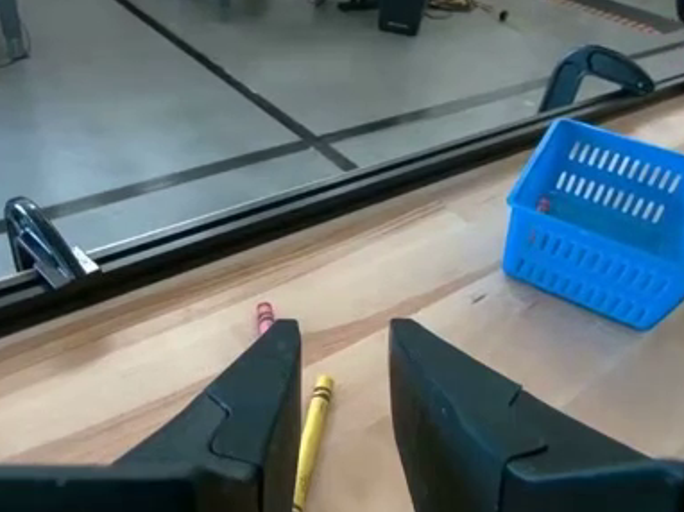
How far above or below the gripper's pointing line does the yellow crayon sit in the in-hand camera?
down 0.105 m
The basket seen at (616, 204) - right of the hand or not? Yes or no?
yes
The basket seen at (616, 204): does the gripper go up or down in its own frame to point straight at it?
down
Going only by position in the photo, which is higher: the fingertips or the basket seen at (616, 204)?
the basket seen at (616, 204)
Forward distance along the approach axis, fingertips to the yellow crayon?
0.140 m
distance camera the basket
0.433 m
